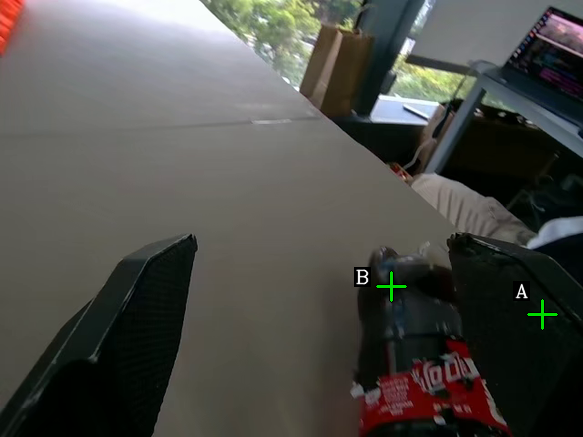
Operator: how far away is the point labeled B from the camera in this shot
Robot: About 0.178 m.
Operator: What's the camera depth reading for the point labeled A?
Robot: About 0.064 m.
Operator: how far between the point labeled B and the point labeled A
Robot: About 0.115 m.
